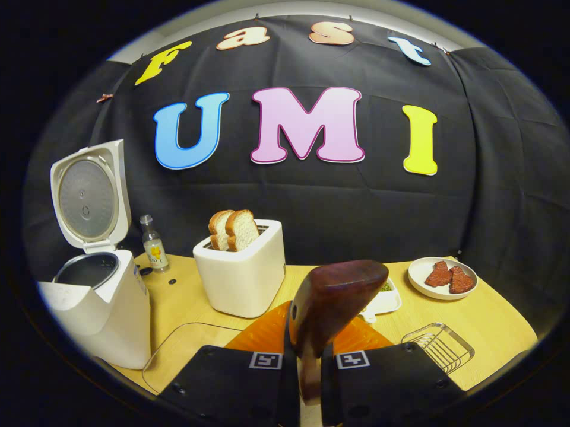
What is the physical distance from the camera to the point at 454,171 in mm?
516

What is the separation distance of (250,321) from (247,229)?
206 millimetres

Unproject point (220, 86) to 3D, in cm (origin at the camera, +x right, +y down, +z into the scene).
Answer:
(-24.7, -51.1, 50.6)

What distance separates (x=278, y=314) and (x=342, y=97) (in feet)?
2.225

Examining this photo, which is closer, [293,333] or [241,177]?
[293,333]

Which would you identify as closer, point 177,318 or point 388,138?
point 177,318

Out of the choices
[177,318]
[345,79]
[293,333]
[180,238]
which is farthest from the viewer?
[180,238]

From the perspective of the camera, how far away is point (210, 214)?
62.8cm

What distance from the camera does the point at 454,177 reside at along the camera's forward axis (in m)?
0.521

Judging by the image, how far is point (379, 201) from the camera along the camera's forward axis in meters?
0.573

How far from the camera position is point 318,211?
1.961 ft

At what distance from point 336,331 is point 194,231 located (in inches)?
26.70

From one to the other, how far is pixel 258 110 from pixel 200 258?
0.531m

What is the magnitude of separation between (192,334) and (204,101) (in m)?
0.757

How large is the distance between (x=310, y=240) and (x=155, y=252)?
1.663 feet

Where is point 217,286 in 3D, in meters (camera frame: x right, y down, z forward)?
(-0.122, 0.144, 0.300)

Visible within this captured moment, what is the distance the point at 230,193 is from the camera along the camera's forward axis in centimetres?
60.8

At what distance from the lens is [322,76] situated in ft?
1.614

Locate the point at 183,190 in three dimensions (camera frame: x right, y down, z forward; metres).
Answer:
(-0.362, -0.093, 0.607)

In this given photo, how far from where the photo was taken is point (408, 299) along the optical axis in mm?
311

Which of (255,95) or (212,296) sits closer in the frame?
(212,296)

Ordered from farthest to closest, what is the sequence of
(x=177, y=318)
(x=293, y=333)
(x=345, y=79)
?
(x=345, y=79), (x=177, y=318), (x=293, y=333)

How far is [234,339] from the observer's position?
0.079 meters
